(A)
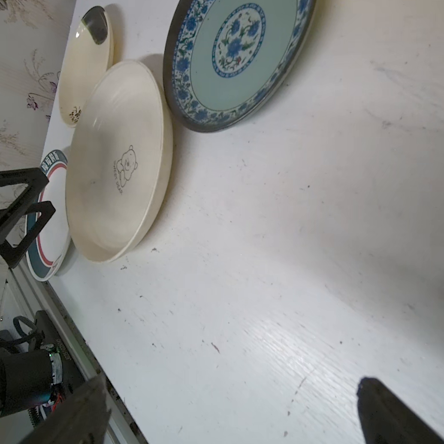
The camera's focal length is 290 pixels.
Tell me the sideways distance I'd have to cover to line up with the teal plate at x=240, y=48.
1.1 centimetres to the right.
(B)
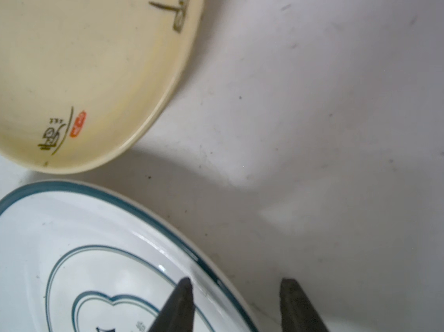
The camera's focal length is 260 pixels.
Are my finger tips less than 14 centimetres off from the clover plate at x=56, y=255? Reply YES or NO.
YES.
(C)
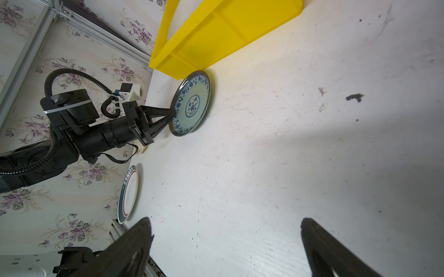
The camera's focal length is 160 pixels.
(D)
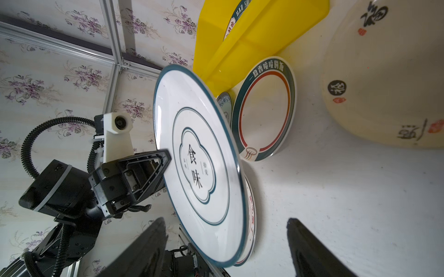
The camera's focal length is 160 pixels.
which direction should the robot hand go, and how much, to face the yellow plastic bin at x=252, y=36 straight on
4.5 centimetres to the right, then 11.0 centimetres up.
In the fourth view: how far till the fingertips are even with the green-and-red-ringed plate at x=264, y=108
21.8 centimetres.
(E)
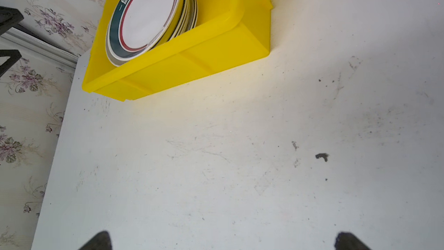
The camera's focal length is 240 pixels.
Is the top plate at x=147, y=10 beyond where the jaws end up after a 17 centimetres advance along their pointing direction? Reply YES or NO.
YES.
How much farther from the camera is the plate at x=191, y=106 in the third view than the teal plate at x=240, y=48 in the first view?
14.5 centimetres.
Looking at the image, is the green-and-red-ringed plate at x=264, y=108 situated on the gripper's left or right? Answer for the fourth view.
Right.
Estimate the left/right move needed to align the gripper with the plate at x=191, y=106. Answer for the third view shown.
7.6 centimetres to the left.
